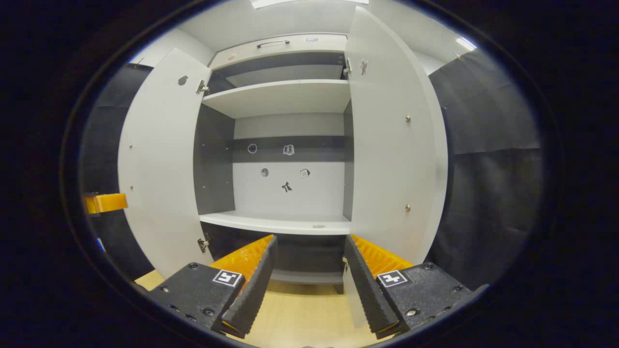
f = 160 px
The camera is separated from the spot at pixel (x=333, y=113) by 0.58 meters.
The distance of the spot at pixel (x=315, y=142) from the spot at pixel (x=333, y=113) is about 0.16 meters.
Seen from the camera, the spot at pixel (x=402, y=85) lies at a depth of 0.11 meters.
In camera coordinates, the spot at pixel (x=368, y=111) has a depth of 0.23 meters.
Measured from the camera, the spot at pixel (x=256, y=262) is 0.10 meters away.
The spot at pixel (x=315, y=142) lies at roughly 0.60 meters from the camera.
The spot at pixel (x=281, y=220) sits 0.51 meters from the camera.
